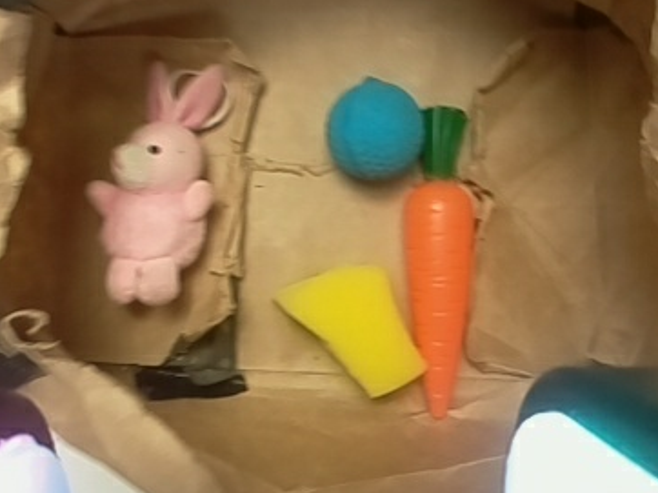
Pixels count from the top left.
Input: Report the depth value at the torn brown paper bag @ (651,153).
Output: 6.4 in
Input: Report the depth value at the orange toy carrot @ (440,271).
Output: 9.4 in
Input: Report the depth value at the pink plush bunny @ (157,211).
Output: 9.5 in
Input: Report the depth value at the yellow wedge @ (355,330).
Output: 9.3 in
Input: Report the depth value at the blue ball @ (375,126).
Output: 9.1 in
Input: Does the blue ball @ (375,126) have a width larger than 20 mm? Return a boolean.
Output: true
